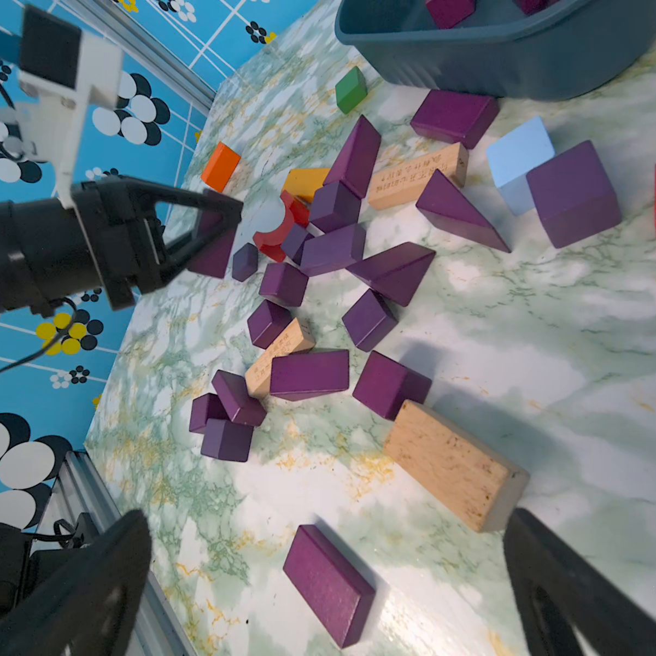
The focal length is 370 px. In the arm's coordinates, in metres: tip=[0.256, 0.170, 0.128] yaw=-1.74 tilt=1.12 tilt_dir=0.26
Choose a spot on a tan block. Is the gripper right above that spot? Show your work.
Tan block: at (473, 479)
Going straight down, the gripper lands at: (484, 534)
Error right in the image ≈ 0.009 m (measured parallel to the ground, though from here the point appears left of the landing spot)
Error up in the image ≈ 0.019 m
Image right, in the arm's axes = (cos(yaw), sin(yaw)) = (cos(-1.74), sin(-1.74)) = (-0.168, -0.986)
Image up, in the arm's axes = (-sin(yaw), cos(yaw)) = (0.986, -0.168)
Move = error right × image right + error up × image up = 0.009 × (-0.168, -0.986) + 0.019 × (0.986, -0.168) = (0.017, -0.012) m
Target = tip + move = (0.256, 0.170) + (0.017, -0.012) = (0.273, 0.158) m
Length of the move = √(0.017² + (-0.012)²) = 0.021 m
Lined up (within 0.02 m)? 0.021 ≥ 0.02, so no
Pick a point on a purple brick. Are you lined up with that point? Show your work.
Purple brick: at (338, 593)
Going straight down, the gripper lands at: (484, 534)
Error right in the image ≈ -0.080 m
Error up in the image ≈ -0.028 m
Image right, in the arm's axes = (cos(yaw), sin(yaw)) = (cos(-1.74), sin(-1.74)) = (-0.168, -0.986)
Image up, in the arm's axes = (-sin(yaw), cos(yaw)) = (0.986, -0.168)
Move = error right × image right + error up × image up = -0.080 × (-0.168, -0.986) + (-0.028) × (0.986, -0.168) = (-0.014, 0.084) m
Target = tip + move = (0.256, 0.170) + (-0.014, 0.084) = (0.242, 0.254) m
Length of the move = √((-0.014)² + 0.084²) = 0.085 m
Lined up (within 0.02 m)? 0.085 ≥ 0.02, so no
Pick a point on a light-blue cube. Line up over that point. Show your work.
Light-blue cube: at (523, 148)
Going straight down, the gripper lands at: (484, 534)
Error right in the image ≈ 0.067 m
Error up in the image ≈ 0.167 m
Image right, in the arm's axes = (cos(yaw), sin(yaw)) = (cos(-1.74), sin(-1.74)) = (-0.168, -0.986)
Image up, in the arm's axes = (-sin(yaw), cos(yaw)) = (0.986, -0.168)
Move = error right × image right + error up × image up = 0.067 × (-0.168, -0.986) + 0.167 × (0.986, -0.168) = (0.153, -0.094) m
Target = tip + move = (0.256, 0.170) + (0.153, -0.094) = (0.409, 0.076) m
Length of the move = √(0.153² + (-0.094)²) = 0.180 m
Lined up before moving (within 0.02 m)? 0.180 ≥ 0.02, so no
